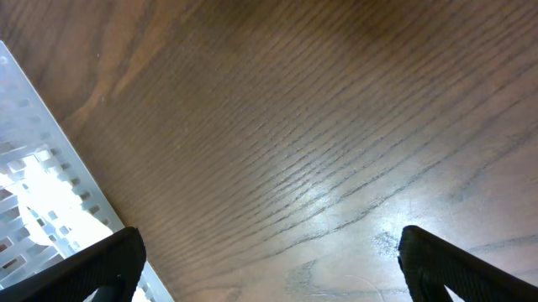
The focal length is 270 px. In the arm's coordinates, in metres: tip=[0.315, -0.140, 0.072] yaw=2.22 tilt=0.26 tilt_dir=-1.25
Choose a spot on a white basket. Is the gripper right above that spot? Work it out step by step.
White basket: at (59, 216)
Where the gripper would land: (299, 160)
Gap right in the image: about -0.171 m
Gap up in the image: about -0.051 m
Image right, in the arm's axes = (cos(yaw), sin(yaw)) = (cos(2.22), sin(2.22)) = (-0.605, 0.797)
Image up, in the arm's axes = (-sin(yaw), cos(yaw)) = (-0.797, -0.605)
Move = gap right * image right + gap up * image up = -0.171 * (-0.605, 0.797) + (-0.051) * (-0.797, -0.605) = (0.144, -0.105) m
Target = tip + move = (0.315, -0.140) + (0.144, -0.105) = (0.459, -0.245) m
Distance to move = sqrt(0.144^2 + (-0.105)^2) = 0.178 m
Lined up (within 0.02 m)? 0.178 >= 0.02, so no
